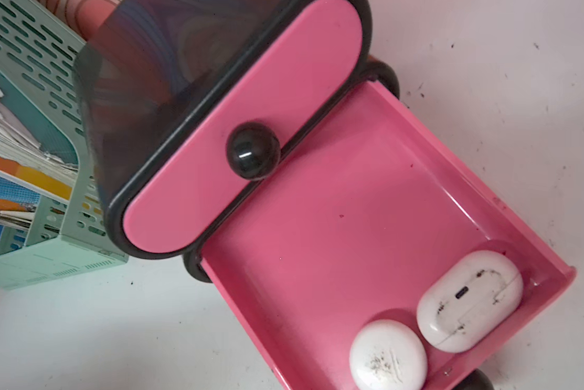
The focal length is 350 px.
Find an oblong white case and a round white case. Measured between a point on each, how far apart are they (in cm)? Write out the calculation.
Oblong white case: pixel (467, 299), depth ≈ 21.1 cm
Round white case: pixel (386, 361), depth ≈ 22.3 cm
Gap in the image plane ≈ 6.0 cm
Depth gap = 22.3 - 21.1 = 1.2 cm
Distance = √(gap in the image plane² + depth gap²) = √(6.0² + 1.2²) = 6.1 cm
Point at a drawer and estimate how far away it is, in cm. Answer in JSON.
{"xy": [317, 218], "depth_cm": 27.0}
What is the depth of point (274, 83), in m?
0.197
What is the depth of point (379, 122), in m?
0.261
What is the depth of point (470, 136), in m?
0.307
